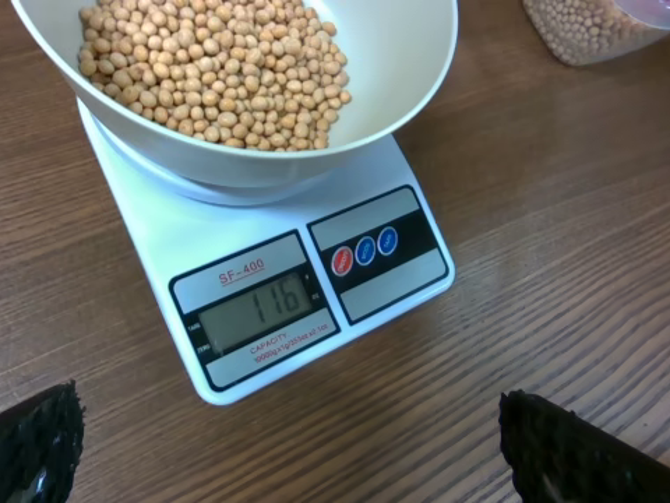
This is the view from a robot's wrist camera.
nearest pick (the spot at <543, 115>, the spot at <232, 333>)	the spot at <232, 333>
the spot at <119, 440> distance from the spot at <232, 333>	68 mm
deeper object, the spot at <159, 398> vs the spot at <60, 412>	the spot at <159, 398>
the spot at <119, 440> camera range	194 mm
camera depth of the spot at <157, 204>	206 mm
